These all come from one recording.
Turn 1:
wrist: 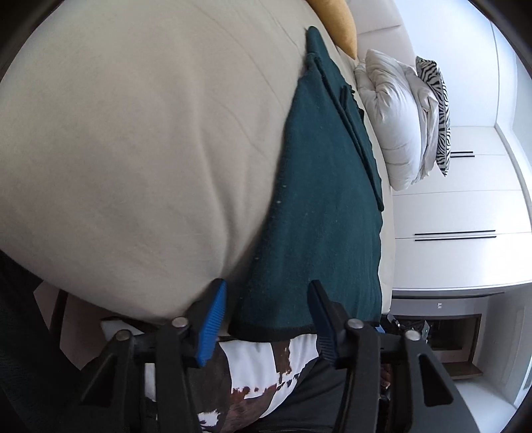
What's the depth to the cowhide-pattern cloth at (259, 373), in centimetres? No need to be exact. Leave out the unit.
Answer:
18
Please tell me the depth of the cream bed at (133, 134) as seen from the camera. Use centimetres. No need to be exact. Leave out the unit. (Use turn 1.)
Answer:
5
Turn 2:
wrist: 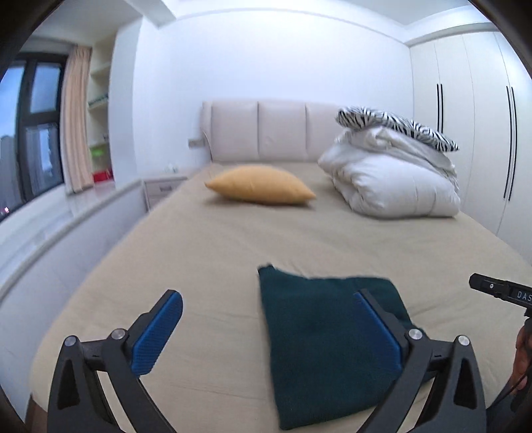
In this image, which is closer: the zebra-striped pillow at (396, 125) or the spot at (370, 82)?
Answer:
zebra-striped pillow at (396, 125)
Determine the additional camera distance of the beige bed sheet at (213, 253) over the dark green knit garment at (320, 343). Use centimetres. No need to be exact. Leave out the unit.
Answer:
23
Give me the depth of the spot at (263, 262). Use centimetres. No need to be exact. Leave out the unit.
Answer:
44
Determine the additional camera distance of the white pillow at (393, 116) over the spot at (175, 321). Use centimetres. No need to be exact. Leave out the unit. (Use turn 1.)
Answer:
47
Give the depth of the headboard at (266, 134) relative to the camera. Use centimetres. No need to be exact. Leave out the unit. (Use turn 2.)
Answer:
160
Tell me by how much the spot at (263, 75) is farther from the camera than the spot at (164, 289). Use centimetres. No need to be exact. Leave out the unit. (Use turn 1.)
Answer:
3
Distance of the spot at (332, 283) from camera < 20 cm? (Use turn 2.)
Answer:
No.
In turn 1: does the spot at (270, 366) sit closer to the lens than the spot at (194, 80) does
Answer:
No.
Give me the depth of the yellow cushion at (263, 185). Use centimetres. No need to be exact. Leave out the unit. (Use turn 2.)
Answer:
72
